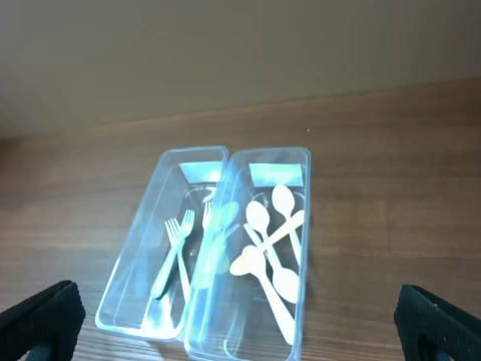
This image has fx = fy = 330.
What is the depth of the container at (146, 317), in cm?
53.2
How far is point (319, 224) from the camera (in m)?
0.531
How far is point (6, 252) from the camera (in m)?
0.689
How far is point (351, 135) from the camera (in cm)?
63.2
